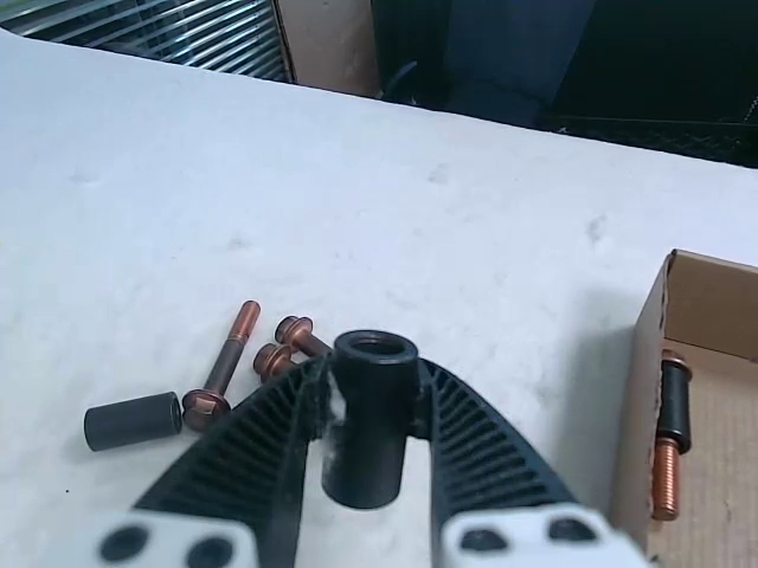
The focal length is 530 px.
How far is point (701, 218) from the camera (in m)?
0.344
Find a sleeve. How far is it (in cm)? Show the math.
Pixel: (373, 408)
Endpoints: (366, 508), (378, 331)
Apparent size = sqrt((378 - 366)^2 + (508 - 331)^2) = 177 px
True size: about 4.4 cm
Distance from the camera = focal length * true size / apparent size = 530 * 4.4 / 177 = 13.2 cm
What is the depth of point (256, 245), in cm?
31.8
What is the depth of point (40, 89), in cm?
48.7
